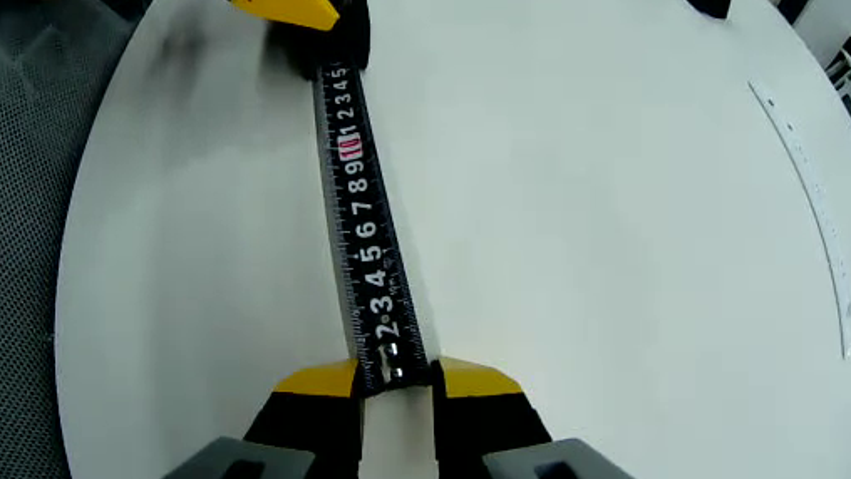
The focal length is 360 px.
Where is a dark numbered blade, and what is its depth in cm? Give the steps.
Location: (371, 277)
Opposite edges: (332, 234), (391, 220)
Size in pixels = sqrt((391 - 332)^2 + (234 - 220)^2) = 61 px
Physical size: about 2.3 cm
Distance = focal length * physical size / size in pixels = 360 * 2.3 / 61 = 13.6 cm
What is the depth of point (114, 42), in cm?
23.5
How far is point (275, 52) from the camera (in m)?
0.206
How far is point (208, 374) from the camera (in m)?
0.122
